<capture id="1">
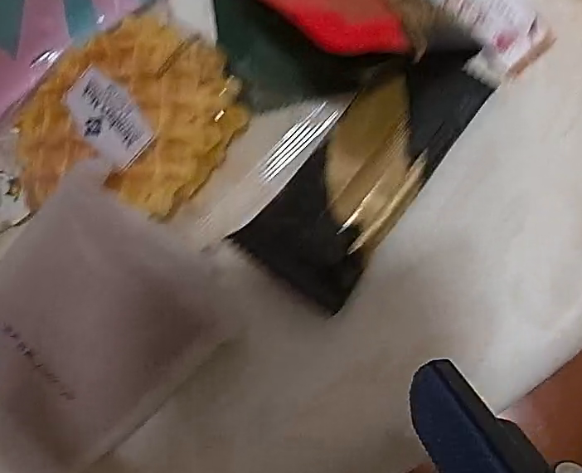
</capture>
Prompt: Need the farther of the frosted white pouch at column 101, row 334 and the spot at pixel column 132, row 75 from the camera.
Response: That would be the spot at pixel column 132, row 75.

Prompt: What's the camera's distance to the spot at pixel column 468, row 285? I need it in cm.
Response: Approximately 14.6 centimetres.

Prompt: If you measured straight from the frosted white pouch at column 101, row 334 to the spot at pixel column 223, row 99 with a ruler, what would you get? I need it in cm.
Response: Straight line: 8.7 centimetres.

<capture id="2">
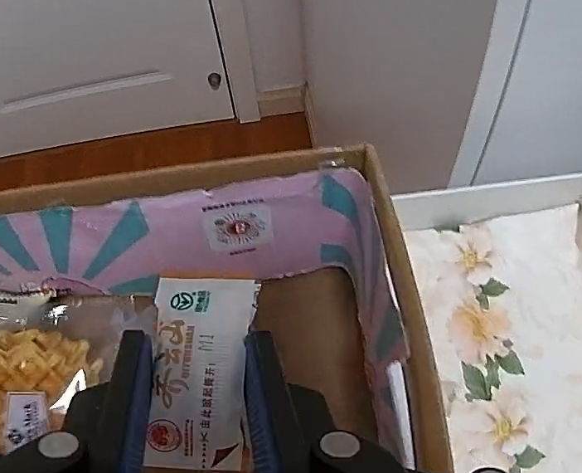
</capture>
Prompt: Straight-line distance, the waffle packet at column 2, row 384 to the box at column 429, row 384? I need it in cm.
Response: My estimate is 17.7 centimetres.

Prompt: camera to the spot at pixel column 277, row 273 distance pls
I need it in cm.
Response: Around 27.1 centimetres.

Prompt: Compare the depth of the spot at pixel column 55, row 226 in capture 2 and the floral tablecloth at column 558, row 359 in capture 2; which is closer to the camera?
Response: Looks like the spot at pixel column 55, row 226 in capture 2.

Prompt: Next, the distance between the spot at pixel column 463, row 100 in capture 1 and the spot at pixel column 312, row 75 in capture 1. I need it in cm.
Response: Straight line: 5.5 centimetres.

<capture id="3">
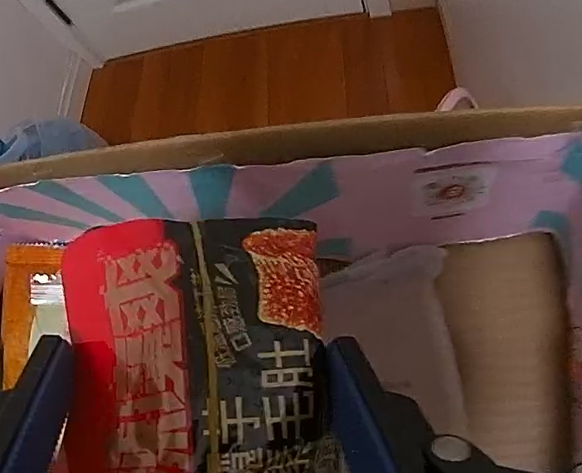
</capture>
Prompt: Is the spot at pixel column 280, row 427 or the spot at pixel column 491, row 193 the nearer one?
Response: The spot at pixel column 280, row 427, I think.

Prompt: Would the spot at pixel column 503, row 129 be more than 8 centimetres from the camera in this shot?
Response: Yes.

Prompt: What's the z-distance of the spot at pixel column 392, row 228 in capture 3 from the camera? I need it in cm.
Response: About 19.3 centimetres.

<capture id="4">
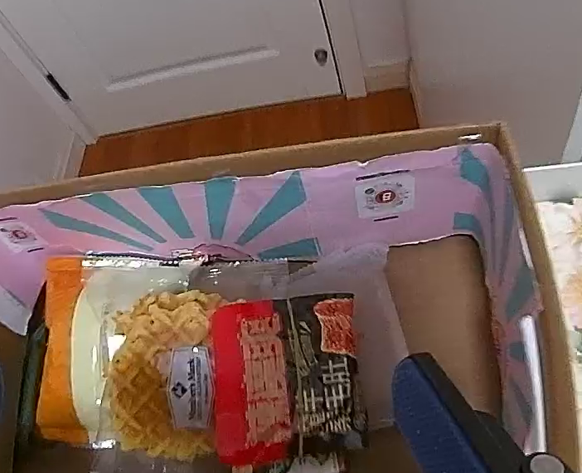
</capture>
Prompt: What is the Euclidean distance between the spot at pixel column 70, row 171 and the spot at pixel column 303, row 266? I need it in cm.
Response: I get 131.7 centimetres.

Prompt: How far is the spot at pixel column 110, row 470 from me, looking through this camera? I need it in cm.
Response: Close to 23.9 centimetres.

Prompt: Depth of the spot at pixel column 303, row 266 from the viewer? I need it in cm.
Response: It's 29.4 centimetres away.

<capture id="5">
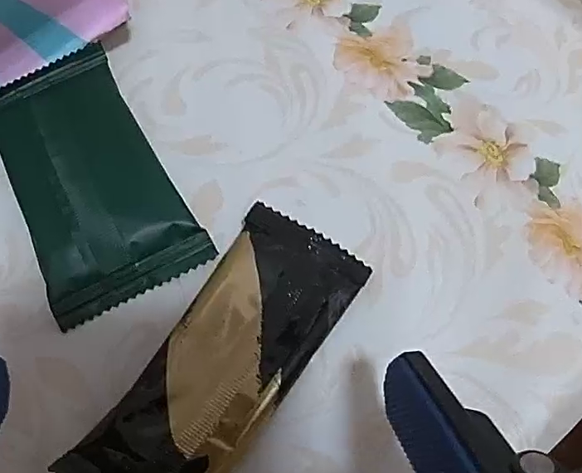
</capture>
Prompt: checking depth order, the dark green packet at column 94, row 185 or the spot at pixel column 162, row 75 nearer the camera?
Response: The dark green packet at column 94, row 185 is closer.

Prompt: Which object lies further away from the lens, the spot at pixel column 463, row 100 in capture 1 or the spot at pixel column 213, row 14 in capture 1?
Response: That's the spot at pixel column 213, row 14 in capture 1.

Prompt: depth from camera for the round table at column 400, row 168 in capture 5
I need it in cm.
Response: 16.9 centimetres.

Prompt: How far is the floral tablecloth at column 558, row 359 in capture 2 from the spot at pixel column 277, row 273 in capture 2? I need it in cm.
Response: About 17.1 centimetres apart.

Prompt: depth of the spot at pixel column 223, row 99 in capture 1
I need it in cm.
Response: Its depth is about 16.8 centimetres.

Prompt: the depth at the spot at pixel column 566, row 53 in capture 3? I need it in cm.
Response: Approximately 35.3 centimetres.

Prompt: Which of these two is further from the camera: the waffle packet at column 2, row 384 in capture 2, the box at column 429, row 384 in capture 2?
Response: I'd go with the waffle packet.

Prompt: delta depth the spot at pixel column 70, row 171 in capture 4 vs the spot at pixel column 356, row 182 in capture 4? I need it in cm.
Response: Depth difference is 117.0 centimetres.

